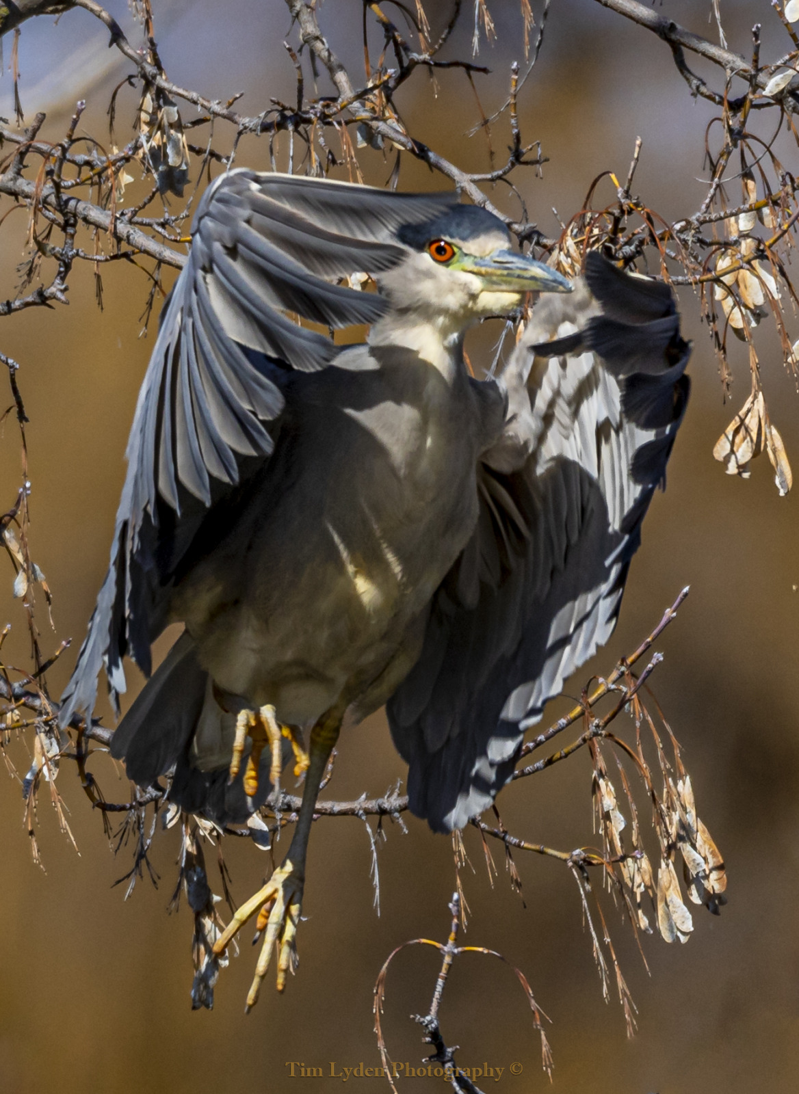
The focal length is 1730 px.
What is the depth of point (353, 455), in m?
0.840
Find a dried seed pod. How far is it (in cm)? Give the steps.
Location: (672, 906)
Edges: (663, 859), (681, 941)
Apparent size = √((681 - 663)² + (941 - 859)²) = 84 px
Physical size ≈ 4.3 cm
Distance = focal length × physical size / apparent size = 1730 × 4.3 / 84 = 88.6 cm
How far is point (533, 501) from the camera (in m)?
0.928
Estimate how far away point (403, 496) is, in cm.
83.7
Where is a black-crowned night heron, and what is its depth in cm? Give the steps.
Location: (371, 506)
Edges: (220, 945), (496, 223)
Apparent size = √((496 - 220)² + (945 - 223)²) = 773 px
Physical size ≈ 38.5 cm
Distance = focal length × physical size / apparent size = 1730 × 38.5 / 773 = 86.2 cm
